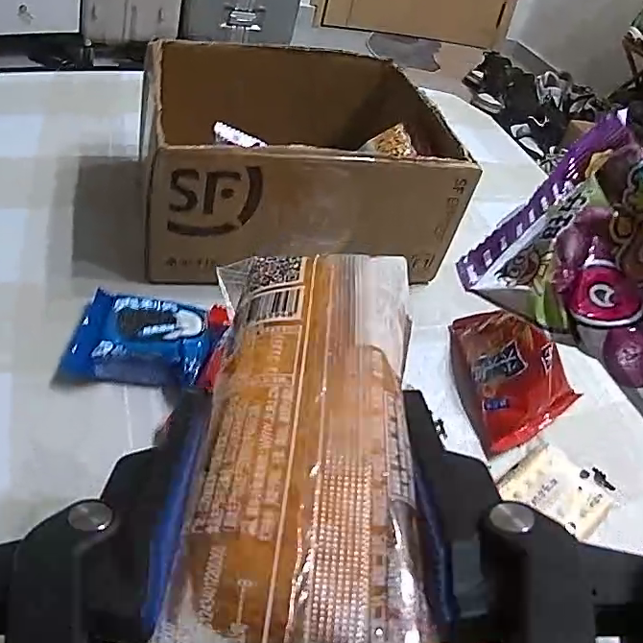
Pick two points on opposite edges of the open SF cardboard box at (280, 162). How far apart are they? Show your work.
Real span ~ 22.8 cm
Opposite edges: (140, 162), (474, 162)
Apparent span = 474 - 140 = 334 px
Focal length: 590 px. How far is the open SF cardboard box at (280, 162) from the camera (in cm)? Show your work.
Depth = focal length * real span / apparent span = 590 * 22.8 / 334 = 40.3 cm
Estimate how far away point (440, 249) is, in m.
0.452
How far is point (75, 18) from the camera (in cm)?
170.5
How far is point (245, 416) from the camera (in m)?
0.096
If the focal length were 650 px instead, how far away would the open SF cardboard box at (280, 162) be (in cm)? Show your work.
Depth = focal length * real span / apparent span = 650 * 22.8 / 334 = 44.4 cm
